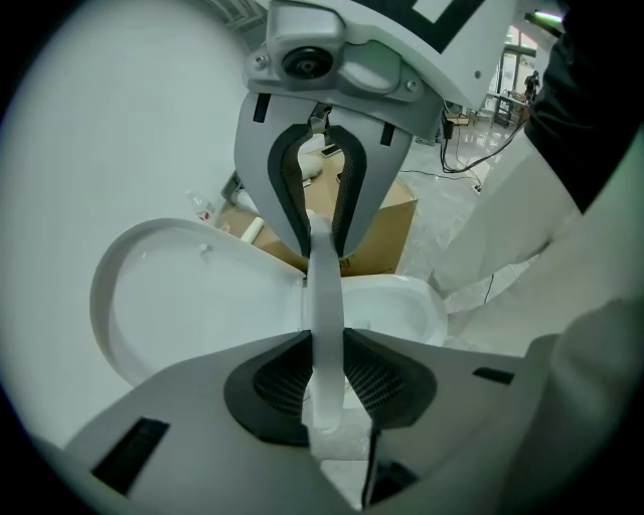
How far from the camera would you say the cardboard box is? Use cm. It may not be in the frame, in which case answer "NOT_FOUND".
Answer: approx. 45.0 cm
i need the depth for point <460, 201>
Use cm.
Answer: approx. 96.9 cm
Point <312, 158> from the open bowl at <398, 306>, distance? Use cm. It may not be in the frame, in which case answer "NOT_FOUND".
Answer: approx. 70.0 cm
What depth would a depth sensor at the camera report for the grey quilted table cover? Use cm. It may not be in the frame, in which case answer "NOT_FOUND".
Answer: NOT_FOUND
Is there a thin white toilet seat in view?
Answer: yes
